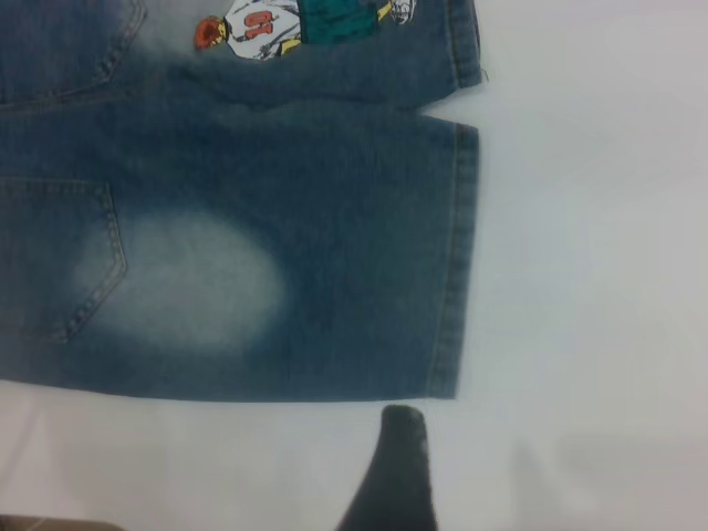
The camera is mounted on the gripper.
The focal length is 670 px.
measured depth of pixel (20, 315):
0.492 m
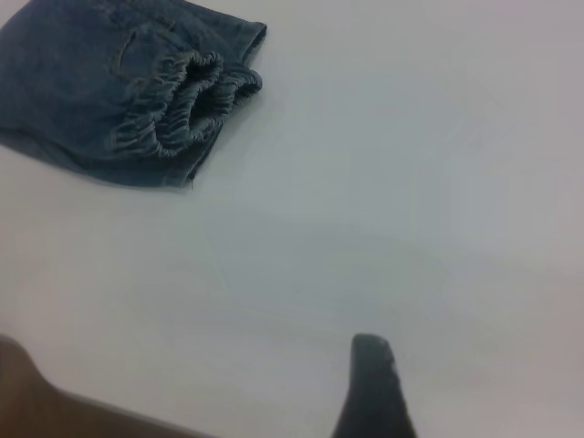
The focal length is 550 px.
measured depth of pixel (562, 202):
0.493 m
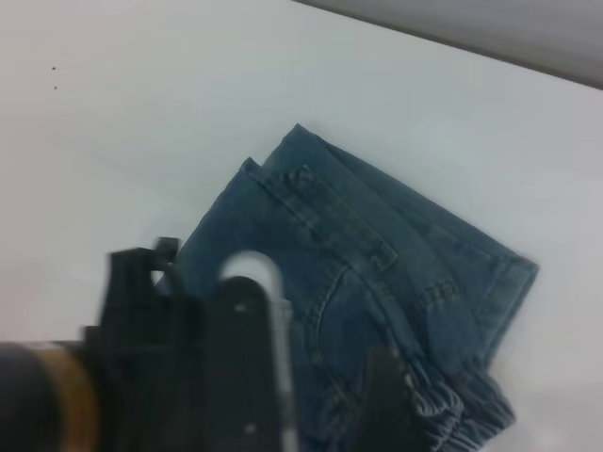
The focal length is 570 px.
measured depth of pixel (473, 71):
0.480 m
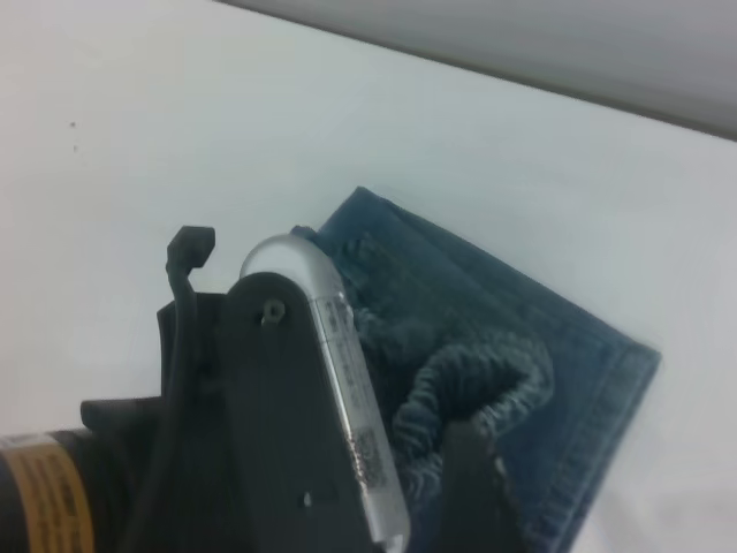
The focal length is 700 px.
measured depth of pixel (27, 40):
0.690 m
